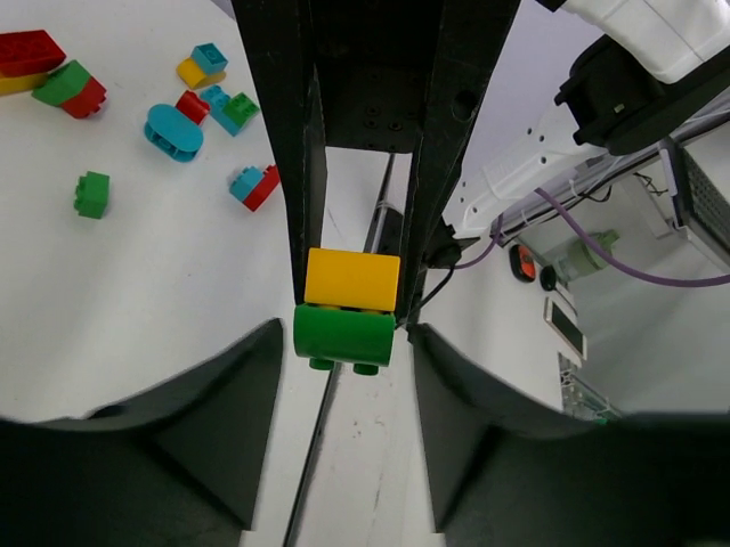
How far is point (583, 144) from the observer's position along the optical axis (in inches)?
16.54

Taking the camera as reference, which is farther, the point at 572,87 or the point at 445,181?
the point at 572,87

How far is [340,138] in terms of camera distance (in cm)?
19.1

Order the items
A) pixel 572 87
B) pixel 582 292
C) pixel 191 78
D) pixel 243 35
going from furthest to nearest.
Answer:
1. pixel 582 292
2. pixel 191 78
3. pixel 572 87
4. pixel 243 35

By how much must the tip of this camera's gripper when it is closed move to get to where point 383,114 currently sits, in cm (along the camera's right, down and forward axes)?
(1.4, -8.2, 2.7)

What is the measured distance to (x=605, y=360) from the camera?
1.242 m

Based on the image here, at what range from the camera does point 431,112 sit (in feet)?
0.441

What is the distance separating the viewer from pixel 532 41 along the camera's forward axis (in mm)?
674

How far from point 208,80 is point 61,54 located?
0.594 ft

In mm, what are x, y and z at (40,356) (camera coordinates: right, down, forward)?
(-261, 65, 356)

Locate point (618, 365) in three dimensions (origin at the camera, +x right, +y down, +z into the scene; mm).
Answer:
(708, 247, 1228)

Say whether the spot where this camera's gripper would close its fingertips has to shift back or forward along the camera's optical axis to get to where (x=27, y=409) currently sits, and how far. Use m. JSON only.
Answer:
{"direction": "forward", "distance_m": 0.188}

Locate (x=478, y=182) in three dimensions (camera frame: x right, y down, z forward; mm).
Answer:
(134, -109, 520)

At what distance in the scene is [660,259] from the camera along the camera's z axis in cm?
102.9

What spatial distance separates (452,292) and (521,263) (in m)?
0.258

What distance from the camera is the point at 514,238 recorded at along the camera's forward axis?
3.324ft

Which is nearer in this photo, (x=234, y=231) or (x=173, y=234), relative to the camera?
(x=173, y=234)

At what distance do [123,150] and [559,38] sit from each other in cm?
62.2

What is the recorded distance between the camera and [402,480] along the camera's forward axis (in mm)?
545

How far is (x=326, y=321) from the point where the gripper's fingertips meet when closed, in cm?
0.7

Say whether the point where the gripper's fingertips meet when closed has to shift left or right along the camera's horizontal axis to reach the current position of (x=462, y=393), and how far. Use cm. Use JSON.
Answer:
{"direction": "right", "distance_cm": 2.5}

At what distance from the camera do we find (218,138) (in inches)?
22.47

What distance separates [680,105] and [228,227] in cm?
45.8

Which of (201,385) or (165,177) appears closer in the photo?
(201,385)

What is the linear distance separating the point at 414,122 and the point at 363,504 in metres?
0.439

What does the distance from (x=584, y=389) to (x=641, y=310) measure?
435 mm

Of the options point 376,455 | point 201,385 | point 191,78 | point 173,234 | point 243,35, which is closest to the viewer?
point 201,385
